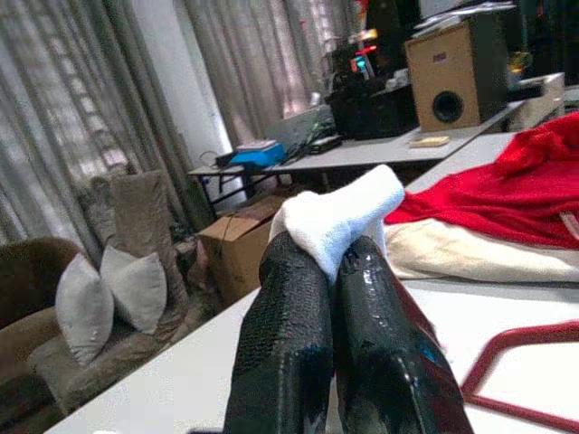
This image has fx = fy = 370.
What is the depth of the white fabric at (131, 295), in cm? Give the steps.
Actual size ≈ 18.6 cm
Edges: (127, 322), (137, 258)
Size in pixels = √((137 - 127)² + (322 - 258)²) = 65 px
Distance = focal length × actual size / size in pixels = 370 × 18.6 / 65 = 105.9 cm
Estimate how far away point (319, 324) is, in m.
0.061
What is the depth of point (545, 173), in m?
0.490
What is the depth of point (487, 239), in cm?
49.3
